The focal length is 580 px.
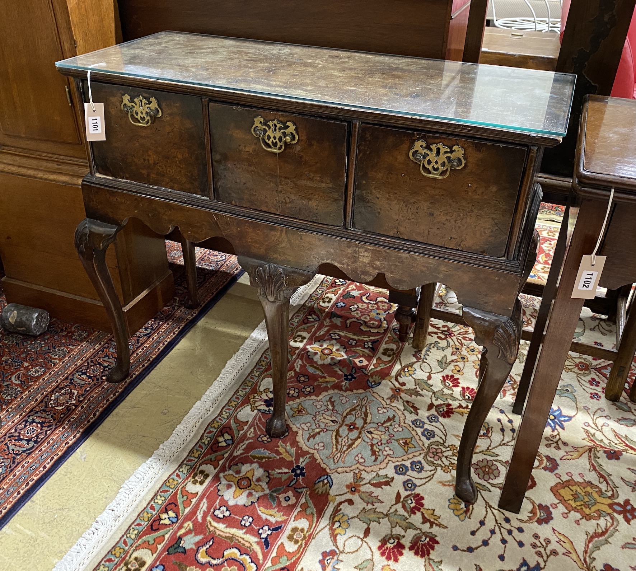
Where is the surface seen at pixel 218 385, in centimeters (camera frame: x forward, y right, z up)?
(190, -33, -33)

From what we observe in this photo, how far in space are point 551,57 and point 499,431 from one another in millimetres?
1510

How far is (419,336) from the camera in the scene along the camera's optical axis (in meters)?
2.05

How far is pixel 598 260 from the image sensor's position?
111 cm

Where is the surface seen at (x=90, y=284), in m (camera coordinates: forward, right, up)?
(2.06, -0.81, 0.00)

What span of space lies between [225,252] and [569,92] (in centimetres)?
143

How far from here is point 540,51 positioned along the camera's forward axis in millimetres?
2414

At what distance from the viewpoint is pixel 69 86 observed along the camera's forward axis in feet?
5.67

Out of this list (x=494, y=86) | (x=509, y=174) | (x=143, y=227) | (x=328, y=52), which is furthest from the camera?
(x=143, y=227)

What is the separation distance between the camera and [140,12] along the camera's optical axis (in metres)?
1.83

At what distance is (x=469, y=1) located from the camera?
1.70 m

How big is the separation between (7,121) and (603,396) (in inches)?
84.6

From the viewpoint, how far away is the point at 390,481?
1.59m

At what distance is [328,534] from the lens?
4.74 feet

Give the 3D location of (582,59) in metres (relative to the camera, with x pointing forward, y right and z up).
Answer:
(1.53, 0.70, 0.60)

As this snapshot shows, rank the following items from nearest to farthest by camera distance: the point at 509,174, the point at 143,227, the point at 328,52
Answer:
the point at 509,174 → the point at 328,52 → the point at 143,227

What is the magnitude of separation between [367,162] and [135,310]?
4.09 ft

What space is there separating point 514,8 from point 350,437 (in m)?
3.63

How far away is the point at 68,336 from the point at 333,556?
1.29 metres

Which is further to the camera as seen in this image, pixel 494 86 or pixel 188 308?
pixel 188 308

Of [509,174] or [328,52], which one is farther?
[328,52]

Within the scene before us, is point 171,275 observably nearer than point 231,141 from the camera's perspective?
No

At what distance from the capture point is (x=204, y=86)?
126 cm
